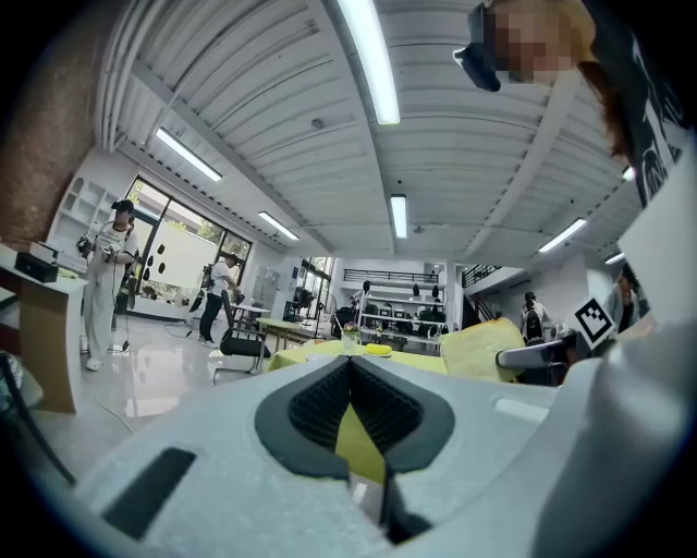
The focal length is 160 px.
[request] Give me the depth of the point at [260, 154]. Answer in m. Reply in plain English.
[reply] The camera sees the point at [260, 154] at a depth of 1.913 meters.
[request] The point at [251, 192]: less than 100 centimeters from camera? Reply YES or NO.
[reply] NO
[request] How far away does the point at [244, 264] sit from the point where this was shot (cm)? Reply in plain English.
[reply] The camera is separated from the point at [244, 264] by 454.4 centimeters.
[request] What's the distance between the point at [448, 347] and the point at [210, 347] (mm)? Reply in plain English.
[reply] The segment joining the point at [448, 347] and the point at [210, 347] has a length of 3274 millimeters.
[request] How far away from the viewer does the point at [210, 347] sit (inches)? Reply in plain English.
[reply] The depth of the point at [210, 347] is 83.6 inches.
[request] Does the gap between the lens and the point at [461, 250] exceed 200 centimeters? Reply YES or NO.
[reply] YES
